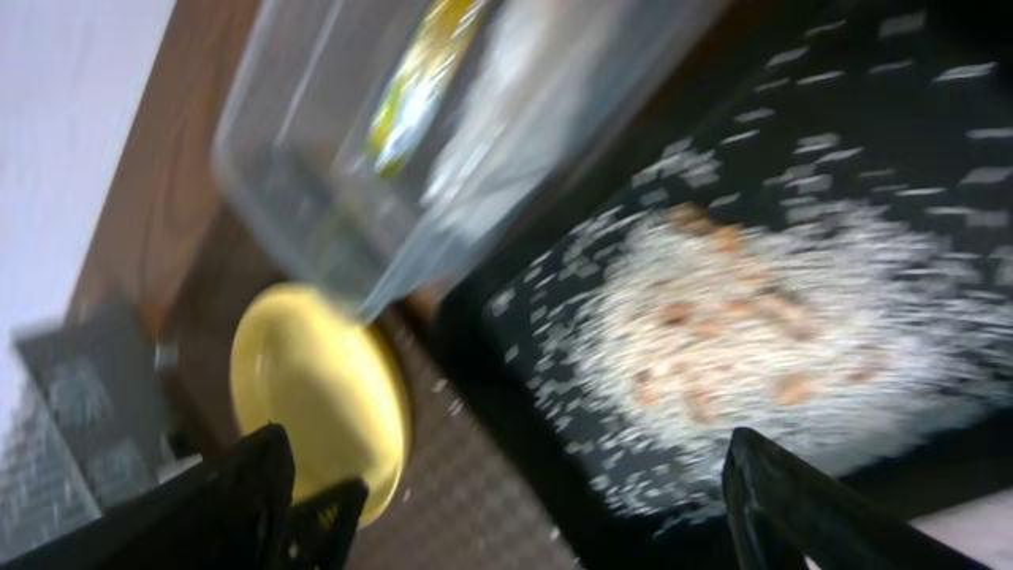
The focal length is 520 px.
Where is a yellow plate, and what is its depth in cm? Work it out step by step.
Pixel: (318, 385)
Endpoints: (251, 305), (393, 493)
Size in pixels = sqrt((393 - 251)**2 + (493 - 305)**2) = 236 px
True size ~ 18.5 cm
Depth = focal length * true size / size in pixels = 520 * 18.5 / 236 = 40.8 cm
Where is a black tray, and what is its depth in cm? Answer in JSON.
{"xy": [958, 467], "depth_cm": 20.7}
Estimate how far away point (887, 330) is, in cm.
21.5
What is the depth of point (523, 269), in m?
0.298
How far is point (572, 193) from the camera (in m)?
0.263
